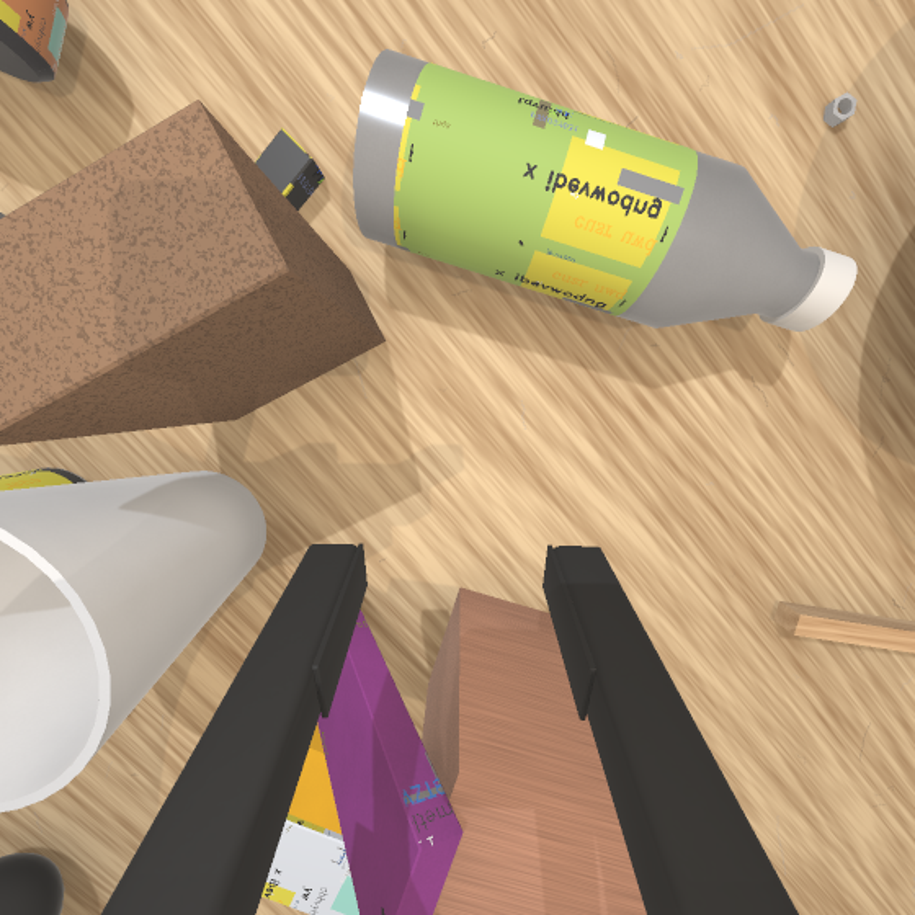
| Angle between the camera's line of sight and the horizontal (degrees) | 81 |
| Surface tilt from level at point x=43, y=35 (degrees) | 69 |
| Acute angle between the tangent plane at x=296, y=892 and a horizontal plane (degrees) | 0 |
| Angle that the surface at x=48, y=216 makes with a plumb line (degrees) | 90 |
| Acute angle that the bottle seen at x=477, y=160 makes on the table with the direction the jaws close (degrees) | 16 |
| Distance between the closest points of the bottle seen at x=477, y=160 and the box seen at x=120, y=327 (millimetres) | 14 |
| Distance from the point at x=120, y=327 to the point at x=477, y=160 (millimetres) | 115 |
